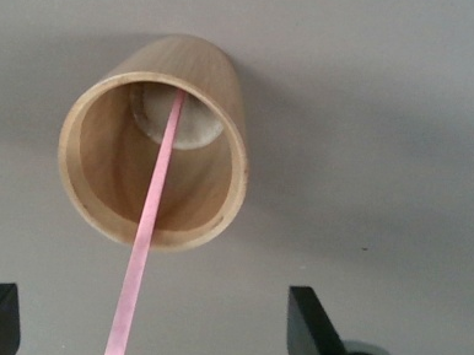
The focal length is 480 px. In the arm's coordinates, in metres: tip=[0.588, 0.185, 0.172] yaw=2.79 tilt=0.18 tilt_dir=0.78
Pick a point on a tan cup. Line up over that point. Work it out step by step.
Tan cup: pixel (108, 149)
Going straight down, the gripper lands at: (187, 158)
Offset right in the image ≈ -0.040 m
Offset up in the image ≈ 0.019 m
Image right, in the arm's axes = (cos(yaw), sin(yaw)) = (cos(2.79), sin(2.79)) = (-0.939, 0.344)
Image up, in the arm's axes = (-sin(yaw), cos(yaw)) = (-0.344, -0.939)
Move = offset right × image right + offset up × image up = -0.040 × (-0.939, 0.344) + 0.019 × (-0.344, -0.939) = (0.031, -0.032) m
New position = tip + move = (0.588, 0.185) + (0.031, -0.032) = (0.619, 0.153) m
Distance to move = √(0.031² + (-0.032)²) = 0.045 m
Lined up already (within 0.02 m)? 0.045 ≥ 0.02, so no
